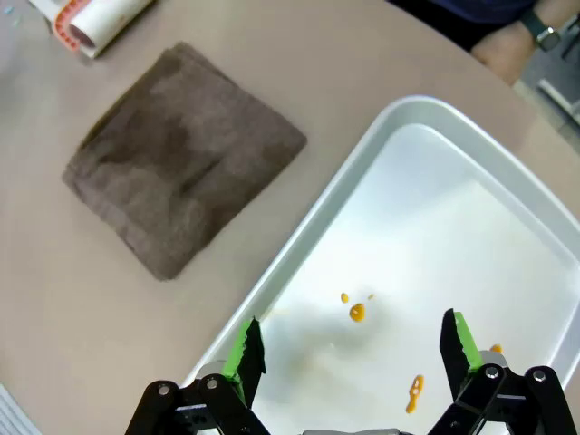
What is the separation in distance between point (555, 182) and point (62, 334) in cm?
49.3

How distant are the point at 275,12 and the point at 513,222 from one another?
0.991 ft

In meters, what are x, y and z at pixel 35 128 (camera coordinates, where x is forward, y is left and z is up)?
(0.272, 0.267, 0.106)

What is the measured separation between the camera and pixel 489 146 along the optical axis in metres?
0.240

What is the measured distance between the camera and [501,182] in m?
0.251

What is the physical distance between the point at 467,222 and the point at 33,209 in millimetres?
399

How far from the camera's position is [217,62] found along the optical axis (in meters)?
0.275

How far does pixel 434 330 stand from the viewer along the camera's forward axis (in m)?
0.235

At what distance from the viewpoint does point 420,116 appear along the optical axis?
254mm

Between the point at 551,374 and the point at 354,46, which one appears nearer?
the point at 551,374

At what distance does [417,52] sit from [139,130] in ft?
0.887

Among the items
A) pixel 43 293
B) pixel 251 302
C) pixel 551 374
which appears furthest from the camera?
pixel 43 293

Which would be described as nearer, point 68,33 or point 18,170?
point 68,33

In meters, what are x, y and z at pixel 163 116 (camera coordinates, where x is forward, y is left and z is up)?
(0.261, 0.104, 0.095)

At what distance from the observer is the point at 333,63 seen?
0.894 feet

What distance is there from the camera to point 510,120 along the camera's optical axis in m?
0.263

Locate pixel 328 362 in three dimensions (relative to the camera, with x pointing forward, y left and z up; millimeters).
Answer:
(234, -33, -102)

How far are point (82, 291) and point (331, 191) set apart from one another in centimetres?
22.3

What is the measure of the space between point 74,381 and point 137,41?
0.338 metres

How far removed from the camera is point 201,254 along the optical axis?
24.9 centimetres

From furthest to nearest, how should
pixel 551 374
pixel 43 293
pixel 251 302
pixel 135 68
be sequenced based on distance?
pixel 135 68, pixel 43 293, pixel 251 302, pixel 551 374

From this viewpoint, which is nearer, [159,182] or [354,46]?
[159,182]

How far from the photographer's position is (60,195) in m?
0.259
